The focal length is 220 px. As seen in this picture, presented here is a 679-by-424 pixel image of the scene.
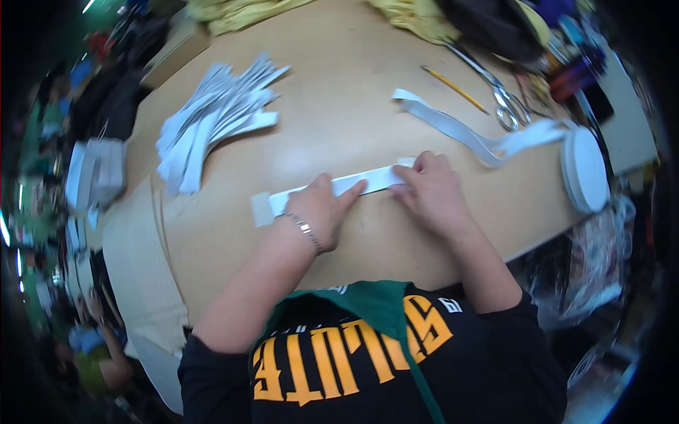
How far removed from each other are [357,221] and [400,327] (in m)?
0.181

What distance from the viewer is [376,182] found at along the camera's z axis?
315 millimetres

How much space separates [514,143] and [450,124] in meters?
0.143

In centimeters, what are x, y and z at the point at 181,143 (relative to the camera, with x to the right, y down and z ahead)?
(-29.9, -14.0, 32.0)

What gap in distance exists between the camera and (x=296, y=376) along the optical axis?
0.509ft

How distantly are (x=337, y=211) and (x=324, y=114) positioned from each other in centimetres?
17.8

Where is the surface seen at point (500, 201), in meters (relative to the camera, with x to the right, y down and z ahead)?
(0.285, -0.026, 0.301)

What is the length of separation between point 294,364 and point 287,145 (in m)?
0.311

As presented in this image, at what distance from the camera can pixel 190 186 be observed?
0.348 m

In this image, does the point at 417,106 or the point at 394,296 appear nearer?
the point at 394,296

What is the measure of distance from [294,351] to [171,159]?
40.9 centimetres

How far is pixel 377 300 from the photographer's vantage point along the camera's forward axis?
23.7 centimetres

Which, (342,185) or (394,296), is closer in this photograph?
(394,296)

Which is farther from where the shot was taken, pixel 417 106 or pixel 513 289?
pixel 417 106

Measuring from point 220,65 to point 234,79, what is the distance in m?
0.071

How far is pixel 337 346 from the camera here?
183 mm

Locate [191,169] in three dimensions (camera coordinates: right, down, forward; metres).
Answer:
(-0.271, -0.087, 0.330)

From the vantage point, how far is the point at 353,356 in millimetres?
173

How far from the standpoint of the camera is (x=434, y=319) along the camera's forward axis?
17.9cm

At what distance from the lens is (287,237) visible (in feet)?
0.689

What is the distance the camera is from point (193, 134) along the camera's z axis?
31.5cm
